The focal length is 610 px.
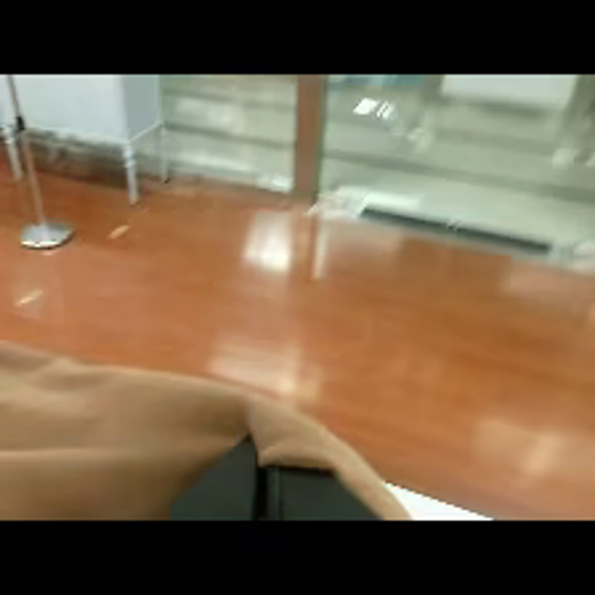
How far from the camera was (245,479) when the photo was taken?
15.9 cm

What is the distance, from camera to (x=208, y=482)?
151 millimetres
